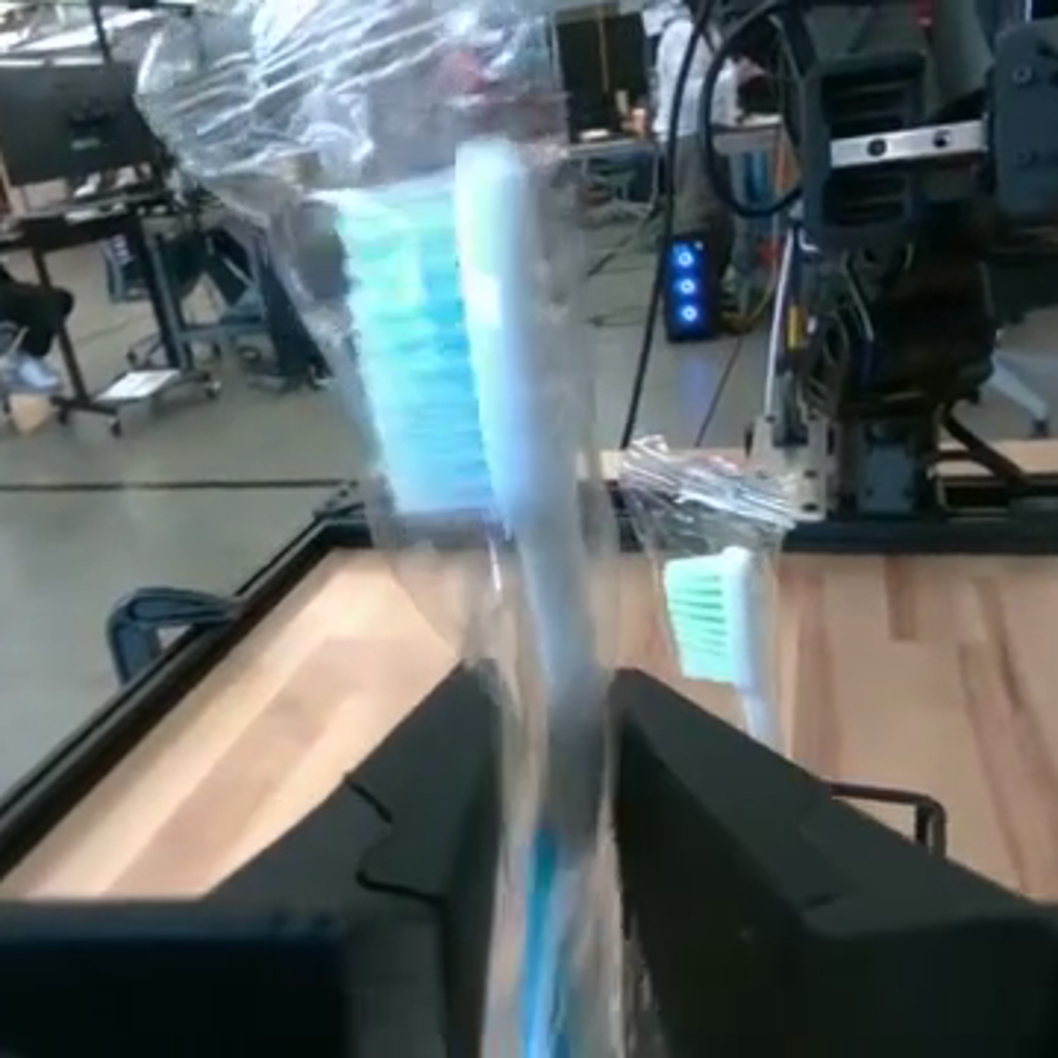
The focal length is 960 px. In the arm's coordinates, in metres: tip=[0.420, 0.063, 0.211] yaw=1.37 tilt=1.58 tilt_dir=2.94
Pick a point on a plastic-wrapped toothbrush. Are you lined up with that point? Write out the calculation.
Plastic-wrapped toothbrush: at (456, 327)
Going straight down, the gripper lands at: (551, 703)
Offset right in the image ≈ -0.006 m
Offset up in the image ≈ 0.002 m
Image right, in the arm's axes = (cos(yaw), sin(yaw)) = (cos(1.37), sin(1.37)) = (0.199, 0.980)
Image up, in the arm's axes = (-sin(yaw), cos(yaw)) = (-0.980, 0.199)
Move = offset right * image right + offset up * image up = -0.006 * (0.199, 0.980) + 0.002 * (-0.980, 0.199) = (-0.003, -0.005) m
Target = tip + move = (0.420, 0.063) + (-0.003, -0.005) = (0.417, 0.058) m
Distance to move = sqrt((-0.003)^2 + (-0.005)^2) = 0.006 m
Lined up (within 0.02 m)? 0.006 < 0.02, so yes
